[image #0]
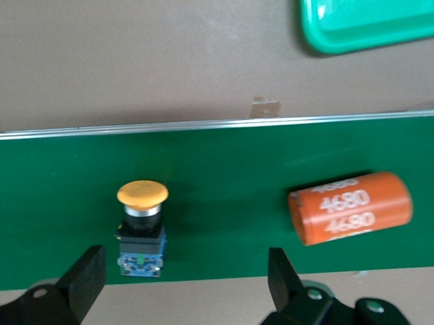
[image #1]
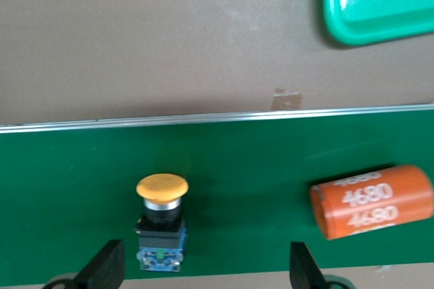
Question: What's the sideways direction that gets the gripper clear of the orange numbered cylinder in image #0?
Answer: left

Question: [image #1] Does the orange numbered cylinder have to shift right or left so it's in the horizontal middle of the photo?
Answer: left

